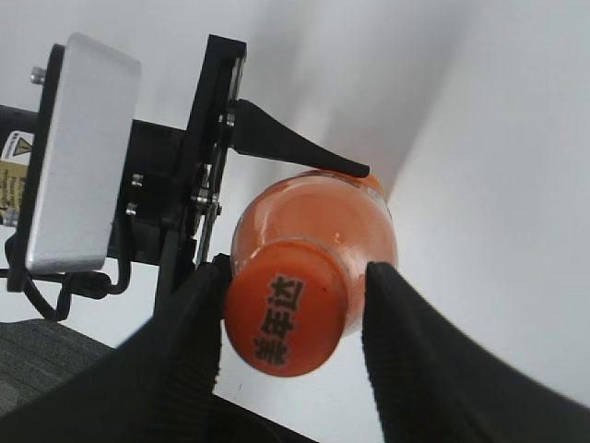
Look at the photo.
Tell me the distance from the viewpoint to point (513, 313). [m] Answer in JSON. -> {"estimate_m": 0.323}
How much farther than point (73, 159) is point (571, 245) from the camera, in m? Answer in JSON. -> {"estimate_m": 0.172}
Which is the closer of the two, point (177, 66) or point (97, 399)? Answer in JSON. -> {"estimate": "point (97, 399)"}
